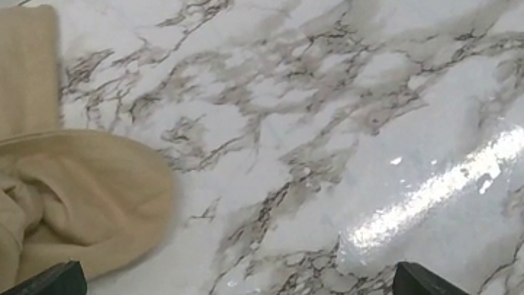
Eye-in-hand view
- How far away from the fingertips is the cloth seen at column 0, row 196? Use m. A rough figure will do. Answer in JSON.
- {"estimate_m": 0.26}
